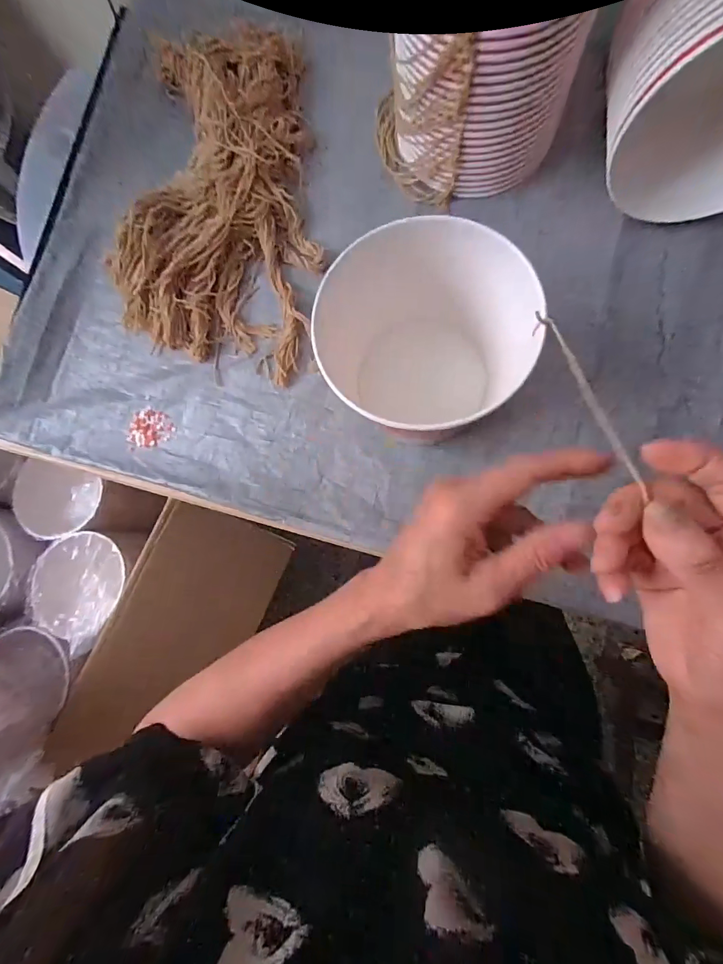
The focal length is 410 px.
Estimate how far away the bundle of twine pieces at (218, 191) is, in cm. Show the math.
Endpoints: (277, 30), (197, 361)
Actual size ≈ 38.3 cm
Size in pixels = √((277 - 197)² + (361 - 30)²) = 341 px
Depth = focal length × actual size / size in pixels = 410 × 38.3 / 341 = 46.0 cm
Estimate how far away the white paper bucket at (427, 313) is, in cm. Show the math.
Endpoints: (310, 328), (545, 328)
Actual size ≈ 20.7 cm
Size in pixels = 545 - 310 = 235 px
Depth = focal length × actual size / size in pixels = 410 × 20.7 / 235 = 36.1 cm
